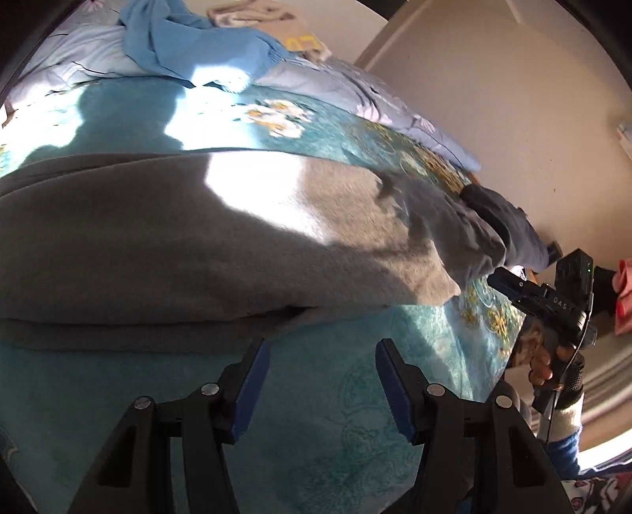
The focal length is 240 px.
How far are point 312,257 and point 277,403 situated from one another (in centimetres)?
10.9

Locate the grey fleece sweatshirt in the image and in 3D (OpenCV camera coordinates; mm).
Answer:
(166, 237), at (-101, -27, 135)

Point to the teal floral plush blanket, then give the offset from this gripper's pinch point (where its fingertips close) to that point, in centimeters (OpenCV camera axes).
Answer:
[324, 395], offset (0.3, 4.6, 2.2)

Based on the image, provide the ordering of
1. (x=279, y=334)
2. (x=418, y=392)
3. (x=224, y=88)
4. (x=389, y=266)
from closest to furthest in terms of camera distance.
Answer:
(x=418, y=392) < (x=279, y=334) < (x=389, y=266) < (x=224, y=88)

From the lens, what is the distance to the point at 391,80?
7.430 feet

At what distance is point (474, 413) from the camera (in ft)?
0.205

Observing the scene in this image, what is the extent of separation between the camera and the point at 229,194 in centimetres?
17.3

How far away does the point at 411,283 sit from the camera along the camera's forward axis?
0.735 ft

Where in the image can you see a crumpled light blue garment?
[190,40]

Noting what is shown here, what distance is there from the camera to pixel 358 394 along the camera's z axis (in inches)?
6.46

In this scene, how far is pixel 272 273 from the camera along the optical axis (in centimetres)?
16.4

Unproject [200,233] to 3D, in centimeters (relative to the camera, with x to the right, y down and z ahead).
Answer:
(-8.2, -3.1, 15.0)

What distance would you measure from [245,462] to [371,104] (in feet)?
2.377

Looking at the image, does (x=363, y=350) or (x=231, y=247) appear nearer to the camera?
(x=231, y=247)

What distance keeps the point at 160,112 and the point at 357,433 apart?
1.337 feet

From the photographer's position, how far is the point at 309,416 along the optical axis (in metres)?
0.140

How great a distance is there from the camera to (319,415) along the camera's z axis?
0.471ft

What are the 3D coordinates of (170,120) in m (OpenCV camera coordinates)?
(-0.187, -0.196, 0.210)

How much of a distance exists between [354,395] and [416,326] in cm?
10.7

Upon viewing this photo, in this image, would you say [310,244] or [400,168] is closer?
[310,244]
